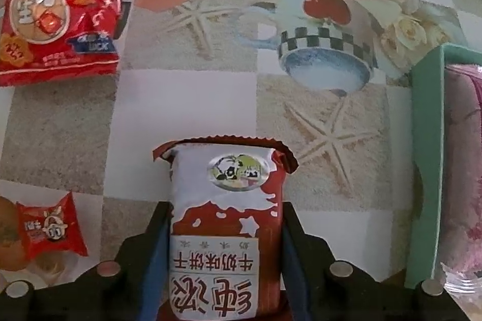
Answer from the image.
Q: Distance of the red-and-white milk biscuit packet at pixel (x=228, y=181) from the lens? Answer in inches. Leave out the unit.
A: 4.0
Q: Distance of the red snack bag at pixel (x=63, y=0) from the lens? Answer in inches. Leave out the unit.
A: 4.8
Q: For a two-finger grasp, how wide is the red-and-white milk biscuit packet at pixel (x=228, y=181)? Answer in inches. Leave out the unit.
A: 1.5
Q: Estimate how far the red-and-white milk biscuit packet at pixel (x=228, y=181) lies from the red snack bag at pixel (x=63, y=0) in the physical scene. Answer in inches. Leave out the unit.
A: 4.3
